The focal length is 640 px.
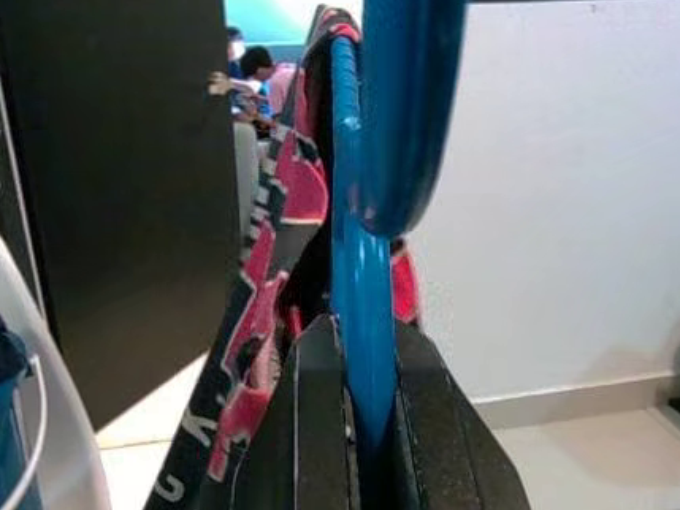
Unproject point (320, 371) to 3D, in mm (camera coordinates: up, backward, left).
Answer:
(-14, -80, 2)

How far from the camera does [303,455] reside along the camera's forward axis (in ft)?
0.22

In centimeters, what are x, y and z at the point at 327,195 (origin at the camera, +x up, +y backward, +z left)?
(1.3, -13.8, 0.3)

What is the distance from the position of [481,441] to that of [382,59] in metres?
0.04

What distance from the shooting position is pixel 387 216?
69 millimetres

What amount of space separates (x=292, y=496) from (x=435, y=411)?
0.82 inches

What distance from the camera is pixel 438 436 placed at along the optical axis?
73 millimetres

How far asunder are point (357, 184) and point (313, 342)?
0.98 inches

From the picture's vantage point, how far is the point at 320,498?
64 millimetres

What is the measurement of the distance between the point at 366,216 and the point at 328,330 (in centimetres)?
2.3

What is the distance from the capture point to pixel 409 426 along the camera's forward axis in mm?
74

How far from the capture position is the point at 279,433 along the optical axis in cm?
7.2

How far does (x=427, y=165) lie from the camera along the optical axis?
6.6 cm

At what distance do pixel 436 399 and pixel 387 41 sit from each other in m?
0.04

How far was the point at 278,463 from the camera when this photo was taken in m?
0.07

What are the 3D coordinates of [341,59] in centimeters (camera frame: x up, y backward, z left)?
(3.9, -12.5, 0.0)

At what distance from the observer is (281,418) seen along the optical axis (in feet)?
0.24
